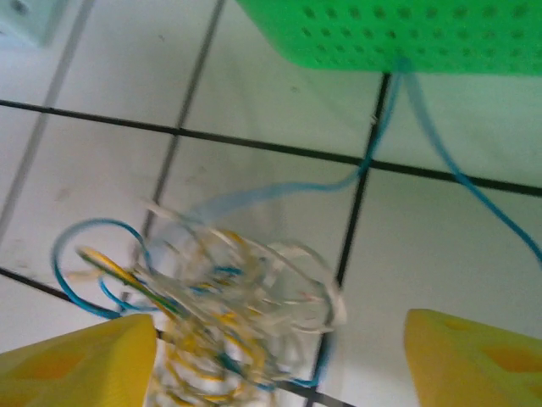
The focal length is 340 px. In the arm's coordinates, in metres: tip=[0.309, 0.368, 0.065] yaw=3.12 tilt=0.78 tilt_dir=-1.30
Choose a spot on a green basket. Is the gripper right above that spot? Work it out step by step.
Green basket: pixel (450, 36)
Going straight down, the gripper lands at: (310, 320)
Error right in the image ~ 0.058 m
Error up in the image ~ 0.089 m
Image right, in the arm's axes = (cos(yaw), sin(yaw)) = (cos(3.12), sin(3.12)) = (-1.000, 0.022)
Image up, in the arm's axes = (-sin(yaw), cos(yaw)) = (-0.022, -1.000)
Move = error right * image right + error up * image up = 0.058 * (-1.000, 0.022) + 0.089 * (-0.022, -1.000) = (-0.060, -0.088) m
Target = tip + move = (0.309, 0.368) + (-0.060, -0.088) = (0.249, 0.280) m
Distance to move = sqrt((-0.060)**2 + (-0.088)**2) = 0.107 m
Lined up (within 0.02 m)? 0.107 >= 0.02, so no
